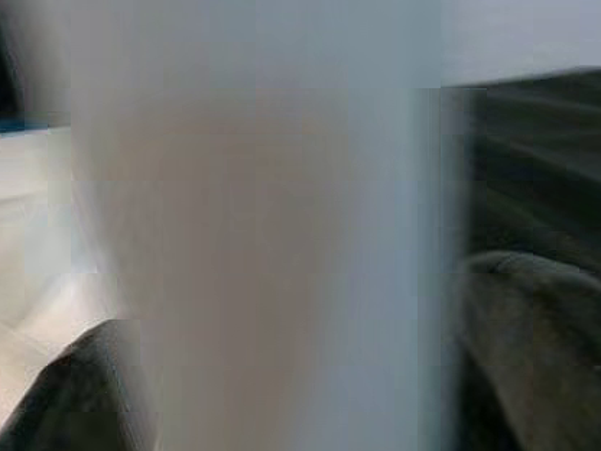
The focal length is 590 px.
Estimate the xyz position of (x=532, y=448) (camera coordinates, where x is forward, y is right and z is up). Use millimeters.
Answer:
(72, 28, -27)

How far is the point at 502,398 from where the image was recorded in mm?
76

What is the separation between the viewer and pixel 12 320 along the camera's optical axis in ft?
0.948

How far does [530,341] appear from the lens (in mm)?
74

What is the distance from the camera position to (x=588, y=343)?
68 mm

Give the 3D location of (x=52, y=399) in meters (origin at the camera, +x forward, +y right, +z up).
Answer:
(0.066, -0.029, -0.020)

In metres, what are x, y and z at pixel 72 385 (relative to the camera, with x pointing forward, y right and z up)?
(0.067, -0.027, -0.019)

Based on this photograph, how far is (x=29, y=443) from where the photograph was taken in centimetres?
6.1

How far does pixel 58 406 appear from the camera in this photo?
6.5cm

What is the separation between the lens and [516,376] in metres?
0.075

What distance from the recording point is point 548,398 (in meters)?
0.070

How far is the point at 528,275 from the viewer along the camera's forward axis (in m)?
0.080
